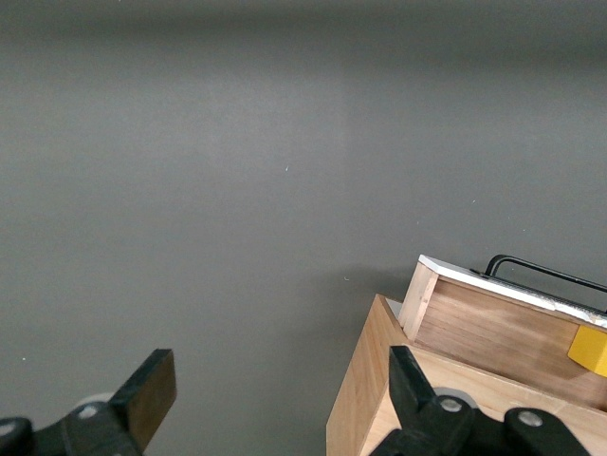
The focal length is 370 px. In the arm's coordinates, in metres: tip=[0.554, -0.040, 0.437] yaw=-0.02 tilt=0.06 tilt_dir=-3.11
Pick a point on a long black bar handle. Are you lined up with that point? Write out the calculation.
Long black bar handle: at (500, 258)
Going straight down, the gripper lands at: (315, 245)
Offset right in the image ~ 0.237 m
Offset up in the image ~ -0.003 m
Image right, in the arm's axes = (cos(yaw), sin(yaw)) = (cos(-0.02), sin(-0.02)) = (1.000, -0.020)
Image up, in the arm's axes = (-sin(yaw), cos(yaw)) = (0.020, 1.000)
Move = offset right * image right + offset up * image up = 0.237 * (1.000, -0.020) + (-0.003) * (0.020, 1.000) = (0.237, -0.008) m
Target = tip + move = (0.554, -0.040) + (0.237, -0.008) = (0.791, -0.048) m
Distance to move = sqrt(0.237**2 + (-0.008)**2) = 0.237 m
Lined up (within 0.02 m)? 0.237 >= 0.02, so no
